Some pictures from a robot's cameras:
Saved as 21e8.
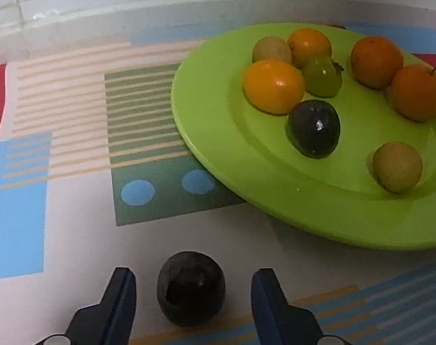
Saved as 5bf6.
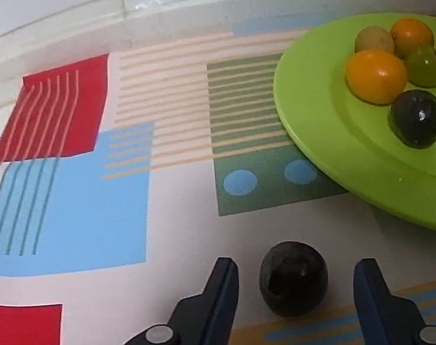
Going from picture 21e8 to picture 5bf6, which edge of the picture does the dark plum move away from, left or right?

Left

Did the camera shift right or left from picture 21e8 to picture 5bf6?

Left

